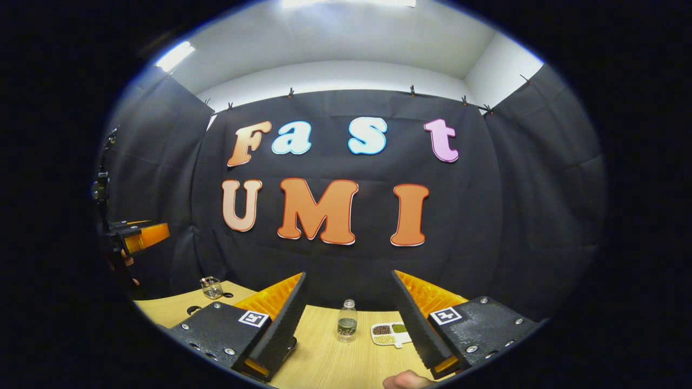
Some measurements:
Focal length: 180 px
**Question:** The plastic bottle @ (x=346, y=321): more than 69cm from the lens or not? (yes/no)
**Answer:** No

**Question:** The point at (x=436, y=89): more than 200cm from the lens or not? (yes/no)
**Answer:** No

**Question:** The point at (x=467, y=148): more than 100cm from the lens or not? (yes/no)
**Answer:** No

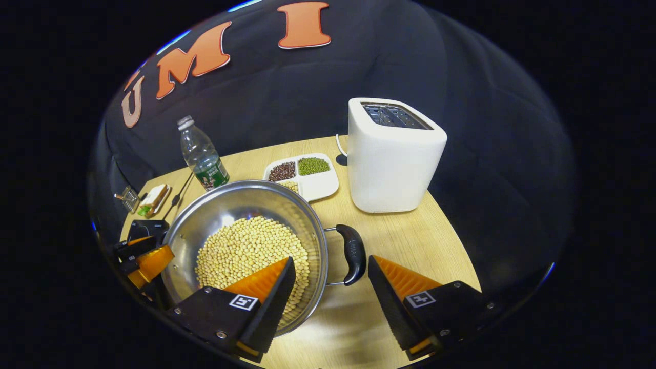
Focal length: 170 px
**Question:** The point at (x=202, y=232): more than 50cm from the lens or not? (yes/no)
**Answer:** No

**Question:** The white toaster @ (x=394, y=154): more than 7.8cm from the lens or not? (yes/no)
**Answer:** Yes

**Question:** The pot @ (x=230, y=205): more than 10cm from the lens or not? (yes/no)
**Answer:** Yes

